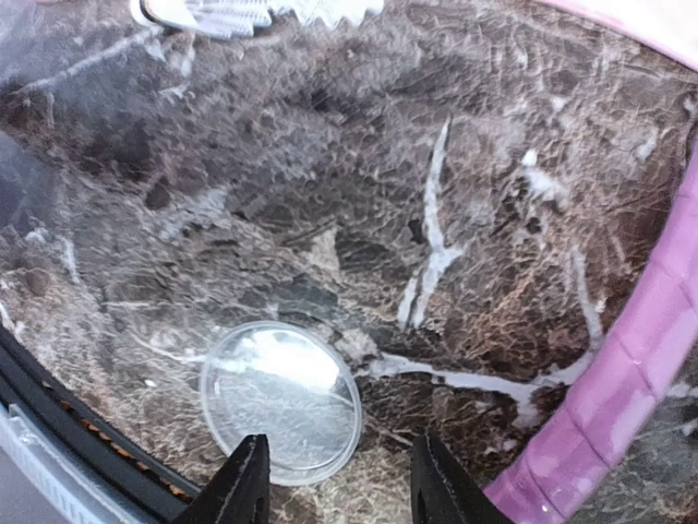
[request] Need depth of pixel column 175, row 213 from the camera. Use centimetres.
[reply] 15.1 cm
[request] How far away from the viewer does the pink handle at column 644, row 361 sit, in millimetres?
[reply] 79 mm
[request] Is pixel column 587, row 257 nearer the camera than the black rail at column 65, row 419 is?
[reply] yes
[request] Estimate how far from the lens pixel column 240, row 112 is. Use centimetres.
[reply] 14.2 cm
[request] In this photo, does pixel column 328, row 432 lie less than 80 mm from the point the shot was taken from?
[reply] no
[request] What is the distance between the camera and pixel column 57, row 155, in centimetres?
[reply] 18.3 cm
